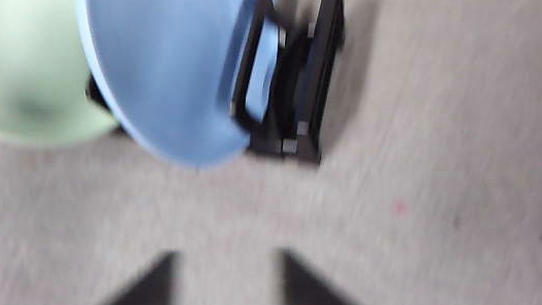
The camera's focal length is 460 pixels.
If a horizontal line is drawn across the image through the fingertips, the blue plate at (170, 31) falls above it.
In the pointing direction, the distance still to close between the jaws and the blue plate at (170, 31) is 21 cm.
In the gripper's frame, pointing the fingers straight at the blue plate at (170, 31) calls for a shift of 4 cm to the left and 4 cm up.
